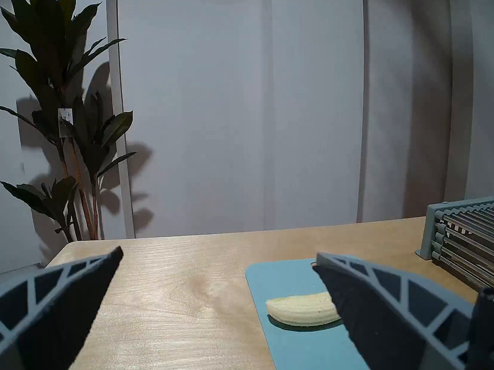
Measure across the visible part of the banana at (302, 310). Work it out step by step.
Actual size ≈ 3.3 cm
Endpoints: (300, 295), (304, 326)
Apparent size = √((304 - 300)² + (326 - 295)²) = 31 px
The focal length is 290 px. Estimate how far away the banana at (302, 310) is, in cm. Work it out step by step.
Depth = focal length · actual size / apparent size = 290 · 3.3 / 31 = 30.9 cm
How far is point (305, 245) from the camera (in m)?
0.51
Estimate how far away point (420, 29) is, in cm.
163.6
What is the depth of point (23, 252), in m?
1.69
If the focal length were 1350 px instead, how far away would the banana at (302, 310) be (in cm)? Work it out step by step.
Depth = focal length · actual size / apparent size = 1350 · 3.3 / 31 = 143.7 cm
